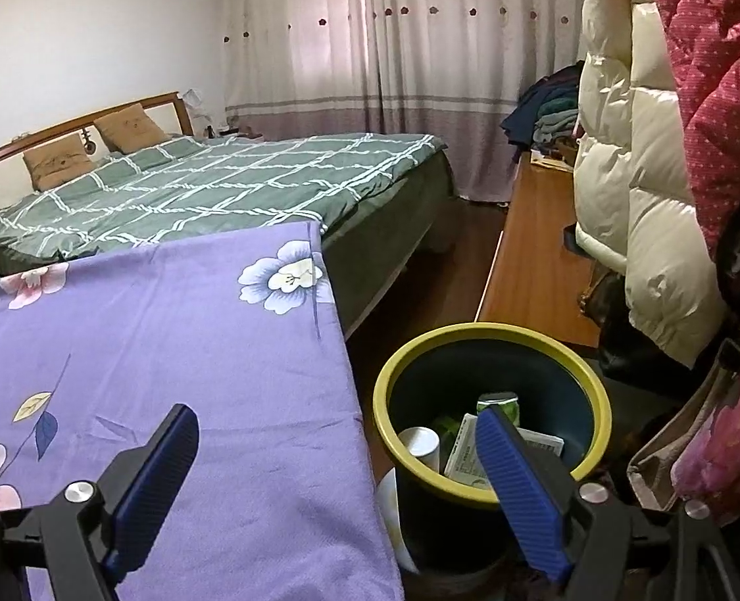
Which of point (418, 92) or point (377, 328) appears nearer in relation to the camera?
point (377, 328)

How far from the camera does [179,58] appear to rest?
103.65 inches

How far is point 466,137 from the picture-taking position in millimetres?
2677

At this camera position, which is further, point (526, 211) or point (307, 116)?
point (307, 116)

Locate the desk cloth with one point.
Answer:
[185, 395]

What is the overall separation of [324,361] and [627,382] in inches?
14.53

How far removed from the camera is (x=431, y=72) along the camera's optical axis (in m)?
2.57

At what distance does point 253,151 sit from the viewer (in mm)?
2163

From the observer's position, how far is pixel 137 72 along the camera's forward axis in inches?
91.43

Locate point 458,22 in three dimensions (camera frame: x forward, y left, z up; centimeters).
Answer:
(230.8, -66.3, 194.5)

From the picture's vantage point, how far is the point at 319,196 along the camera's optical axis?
124.5 centimetres

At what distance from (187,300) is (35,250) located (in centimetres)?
136.4

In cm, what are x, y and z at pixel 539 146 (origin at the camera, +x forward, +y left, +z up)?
(185.3, -88.4, 78.6)

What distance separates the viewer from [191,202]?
4.538ft

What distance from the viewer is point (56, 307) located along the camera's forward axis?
442 millimetres

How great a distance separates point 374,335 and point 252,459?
1.42 meters

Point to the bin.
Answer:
(489, 394)

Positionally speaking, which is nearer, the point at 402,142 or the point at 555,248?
the point at 555,248

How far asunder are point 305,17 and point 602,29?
3204mm
